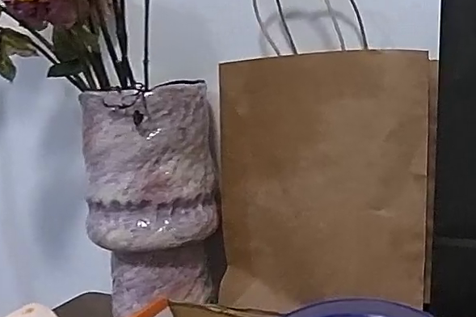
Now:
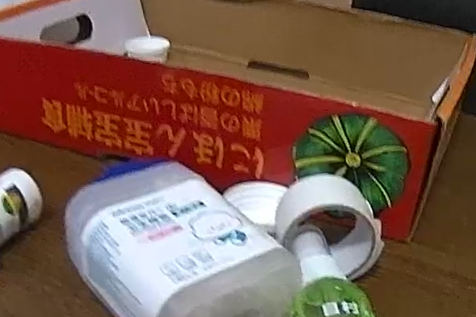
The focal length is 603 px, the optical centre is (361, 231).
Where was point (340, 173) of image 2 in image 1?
out of view
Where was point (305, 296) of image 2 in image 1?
out of view
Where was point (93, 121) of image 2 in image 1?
out of view
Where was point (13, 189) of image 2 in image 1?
out of view
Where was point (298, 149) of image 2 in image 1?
out of view
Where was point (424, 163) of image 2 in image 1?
out of view
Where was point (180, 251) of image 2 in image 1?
out of view
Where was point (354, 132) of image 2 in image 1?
out of view
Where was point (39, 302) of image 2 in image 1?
out of view
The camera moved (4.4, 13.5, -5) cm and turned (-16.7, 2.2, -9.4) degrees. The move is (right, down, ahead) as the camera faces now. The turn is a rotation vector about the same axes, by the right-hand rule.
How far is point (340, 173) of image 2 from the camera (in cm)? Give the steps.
Match in image 1: out of view, so can't triangulate
Depth ≈ 30.8 cm
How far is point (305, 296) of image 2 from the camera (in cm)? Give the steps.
Match in image 1: out of view, so can't triangulate
Depth ≈ 22.7 cm
